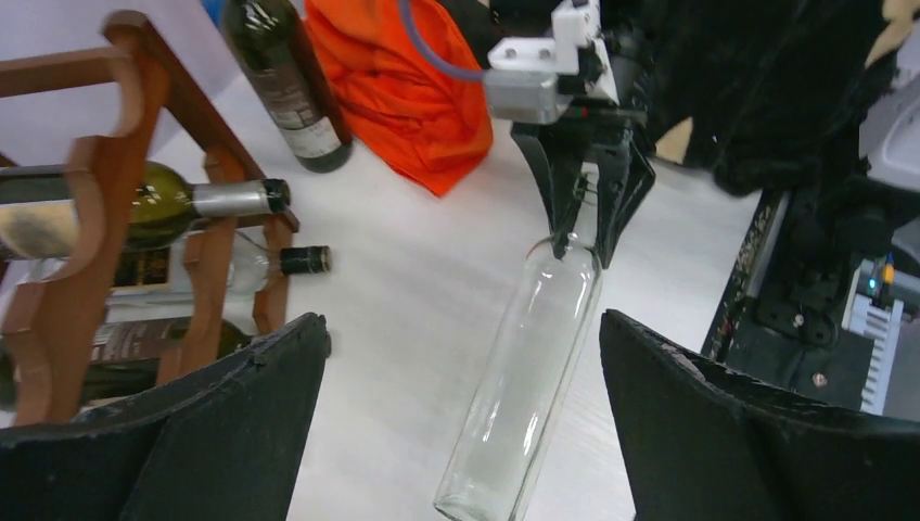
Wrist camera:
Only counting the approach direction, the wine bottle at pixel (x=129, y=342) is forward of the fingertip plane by 12.4 cm.
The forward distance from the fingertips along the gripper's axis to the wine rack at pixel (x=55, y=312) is 4.7 cm.
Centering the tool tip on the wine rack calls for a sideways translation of 20.1 cm to the left.
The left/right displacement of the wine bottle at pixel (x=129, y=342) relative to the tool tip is 29.1 cm to the left.
